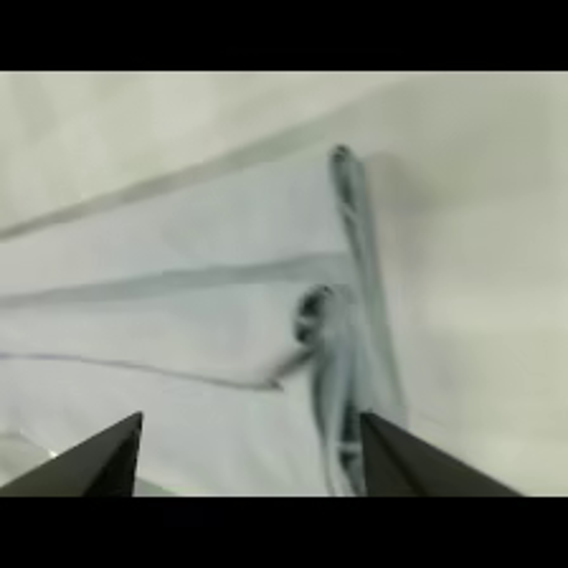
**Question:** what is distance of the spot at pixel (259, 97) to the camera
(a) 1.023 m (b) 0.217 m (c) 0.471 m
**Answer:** b

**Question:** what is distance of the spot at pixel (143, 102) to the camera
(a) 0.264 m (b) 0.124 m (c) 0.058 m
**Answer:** a

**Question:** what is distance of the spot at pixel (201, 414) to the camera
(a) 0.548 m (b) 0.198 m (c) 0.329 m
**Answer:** c

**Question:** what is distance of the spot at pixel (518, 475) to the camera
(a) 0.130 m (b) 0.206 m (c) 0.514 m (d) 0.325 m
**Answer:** b

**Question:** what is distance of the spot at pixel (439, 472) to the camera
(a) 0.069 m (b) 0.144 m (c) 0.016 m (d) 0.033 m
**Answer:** b

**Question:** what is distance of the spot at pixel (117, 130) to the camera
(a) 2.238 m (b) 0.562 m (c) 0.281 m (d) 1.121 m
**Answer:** c

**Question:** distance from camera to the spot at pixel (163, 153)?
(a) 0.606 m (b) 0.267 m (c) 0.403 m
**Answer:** b

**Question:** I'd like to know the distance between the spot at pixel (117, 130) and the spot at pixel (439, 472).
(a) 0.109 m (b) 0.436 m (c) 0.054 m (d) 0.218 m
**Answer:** d

